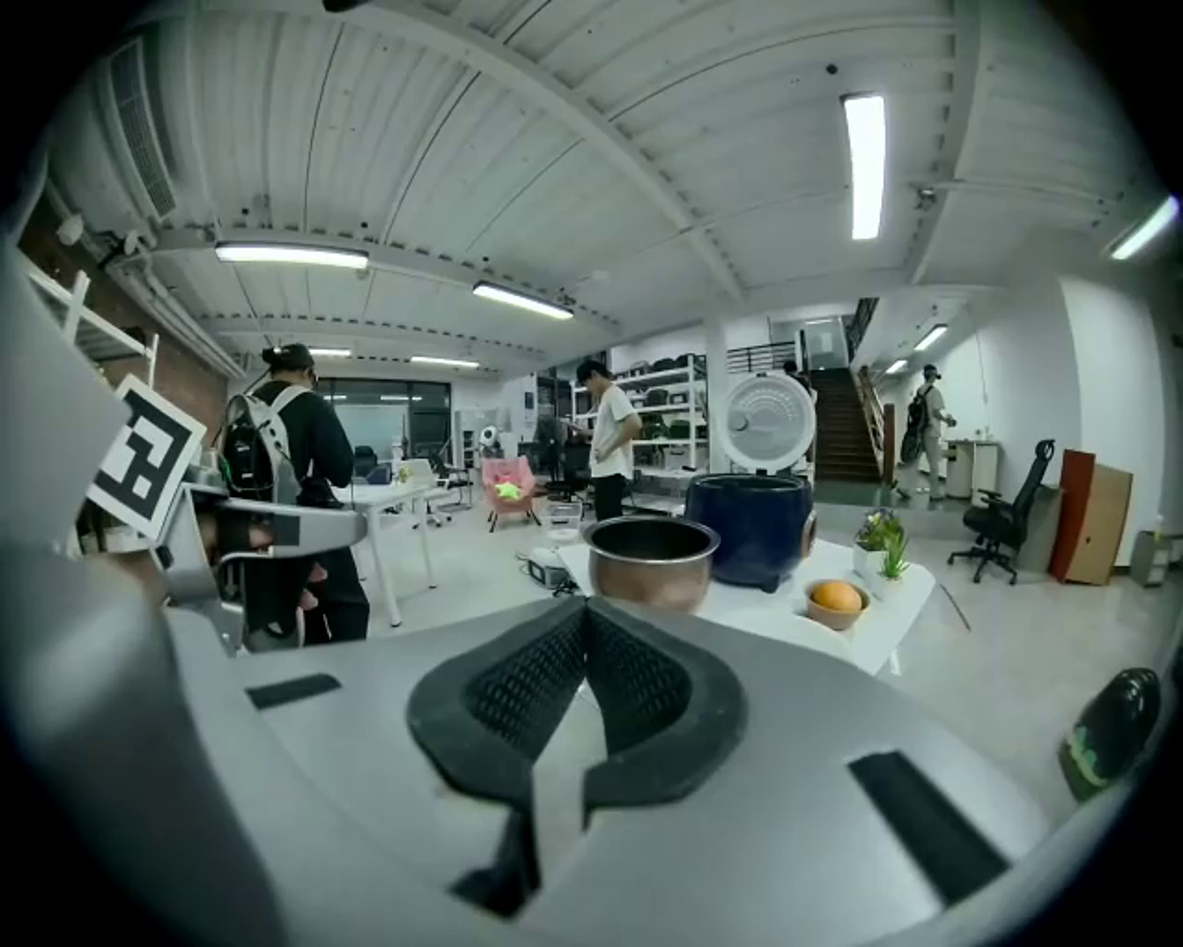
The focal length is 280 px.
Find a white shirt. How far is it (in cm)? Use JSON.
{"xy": [614, 405], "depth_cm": 176.1}
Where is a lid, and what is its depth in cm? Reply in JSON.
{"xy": [769, 415], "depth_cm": 65.6}
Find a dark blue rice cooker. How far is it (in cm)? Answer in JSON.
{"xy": [762, 518], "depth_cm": 46.1}
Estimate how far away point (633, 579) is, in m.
0.379
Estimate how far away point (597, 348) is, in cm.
453.0
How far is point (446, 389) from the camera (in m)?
5.429
